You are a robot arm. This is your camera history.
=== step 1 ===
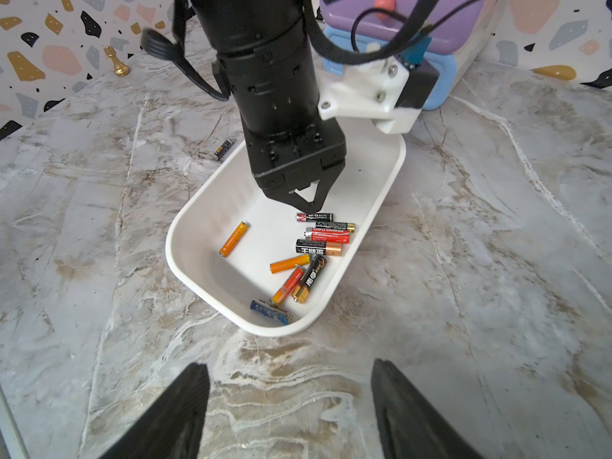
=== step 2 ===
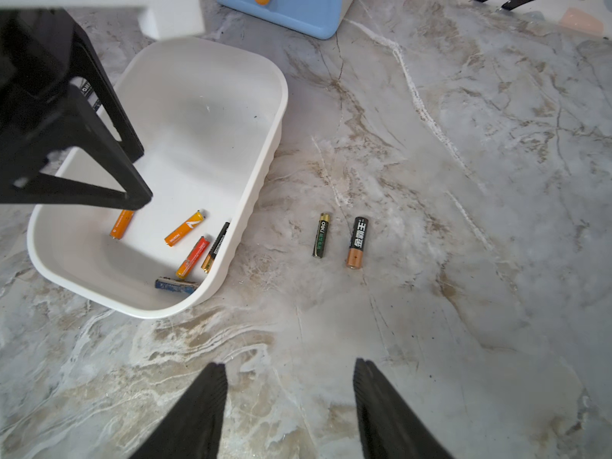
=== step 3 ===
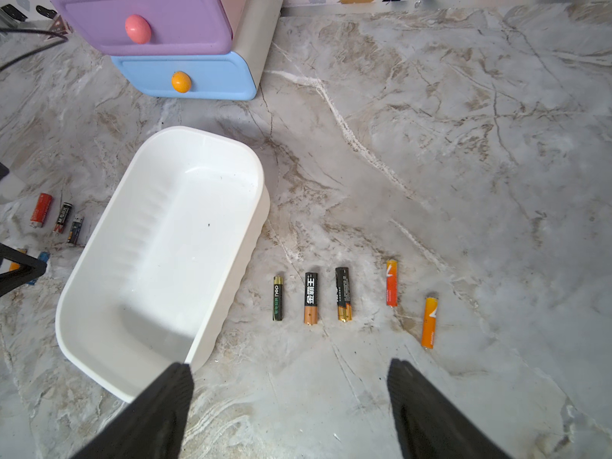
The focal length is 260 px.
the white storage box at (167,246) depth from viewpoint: 31.8cm.
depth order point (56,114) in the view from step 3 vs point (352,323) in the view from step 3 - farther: Point (56,114) in the view from step 3.
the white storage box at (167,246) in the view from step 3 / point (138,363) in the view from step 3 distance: 12.7cm.
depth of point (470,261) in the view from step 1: 27.2cm.
